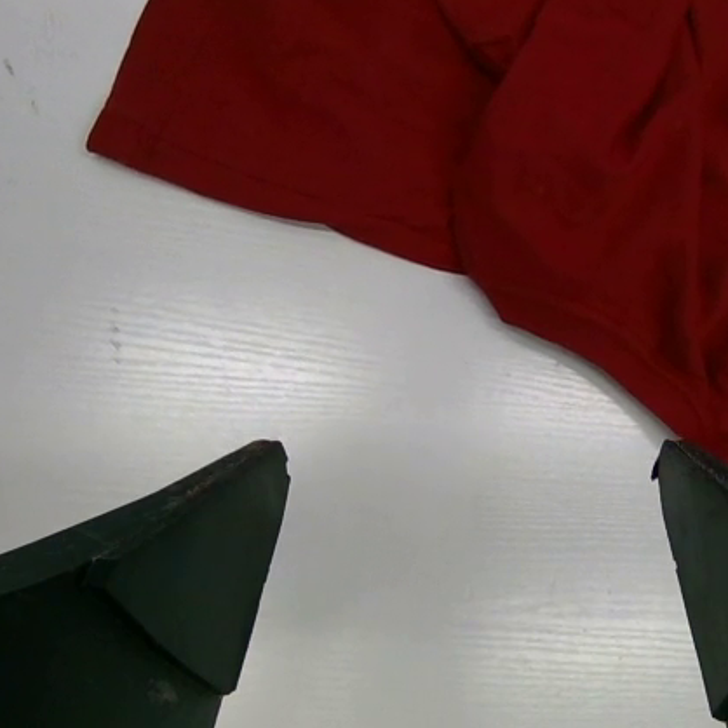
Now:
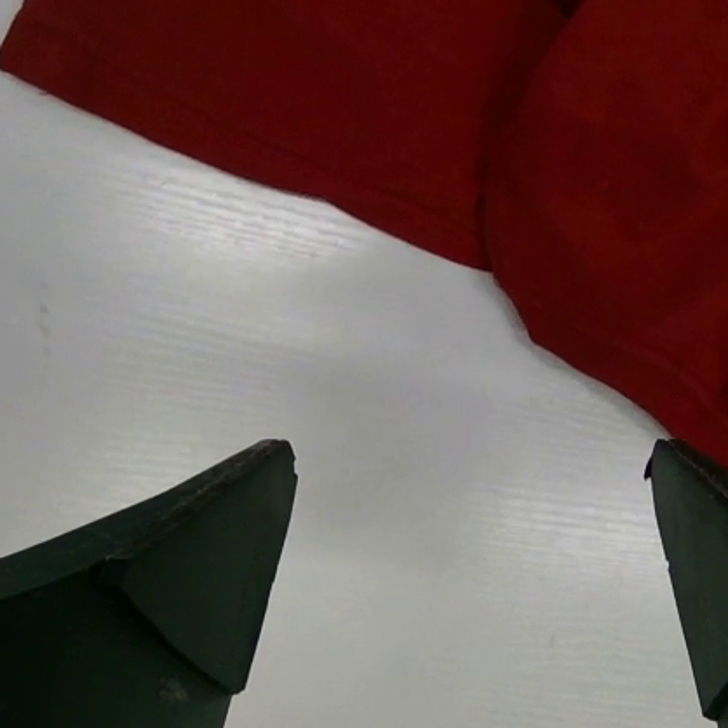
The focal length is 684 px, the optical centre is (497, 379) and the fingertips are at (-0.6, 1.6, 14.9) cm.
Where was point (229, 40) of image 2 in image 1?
[255, 118]
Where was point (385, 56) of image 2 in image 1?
[370, 122]
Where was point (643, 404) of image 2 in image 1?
[596, 361]
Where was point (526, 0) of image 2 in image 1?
[467, 77]
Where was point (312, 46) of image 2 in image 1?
[316, 118]
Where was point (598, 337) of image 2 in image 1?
[554, 307]
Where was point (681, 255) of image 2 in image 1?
[605, 233]
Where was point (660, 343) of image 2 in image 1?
[601, 305]
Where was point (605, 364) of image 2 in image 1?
[562, 329]
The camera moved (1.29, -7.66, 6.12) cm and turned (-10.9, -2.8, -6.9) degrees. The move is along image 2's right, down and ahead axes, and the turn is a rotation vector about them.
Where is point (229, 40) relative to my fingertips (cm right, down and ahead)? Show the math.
Match in image 1: (255, 118)
Lens distortion: small
Without the rotation = (255, 118) rotated by (10.9, 2.8, 6.9) degrees = (313, -68)
Disparity in y = -68 − 40 = -108 px
Pixels from centre = -68 − 379 = -447 px
Depth = (focal length × move down − pixels from centre × move ahead) / disparity = (684 × (-7.66) − (-447) × 6.12) / (-108) = (-5239.44 − (-2735.64)) / (-108) = -2503.8 / (-108) = 23.2 cm
Right of the camera ≈ -9.2 cm
Down from the camera ≈ -11.7 cm
Offset = (right, down, depth) − fingertips = (-9.2, -11.7, 23.2) − (-0.6, 1.6, 14.9) = (-8.6, -13.3, 8.3) cm
Is that point where the fingertips would close? no
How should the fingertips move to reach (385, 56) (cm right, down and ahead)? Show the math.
Match in image 1: (370, 122)
Lens distortion: small
Without the rotation = (370, 122) rotated by (10.9, 2.8, 6.9) degrees = (436, -50)
Disparity in y = -50 − 56 = -106 px
Pixels from centre = -50 − 379 = -429 px
Depth = (focal length × move down − pixels from centre × move ahead) / disparity = (684 × (-7.66) − (-429) × 6.12) / (-106) = (-5239.44 − (-2625.48)) / (-106) = -2613.96 / (-106) = 24.7 cm
Right of the camera = (x − centre x) × depth / focal length = (385 − 497) × 24.7 / 684 = -4.0 cm
Down from the camera = (y − centre y) × depth / focal length = (56 − 379) × 24.7 / 684 = -11.7 cm
Offset = (right, down, depth) − fingertips = (-4.0, -11.7, 24.7) − (-0.6, 1.6, 14.9) = (-3.4, -13.3, 9.8) cm
Is that point where the fingertips would close? no
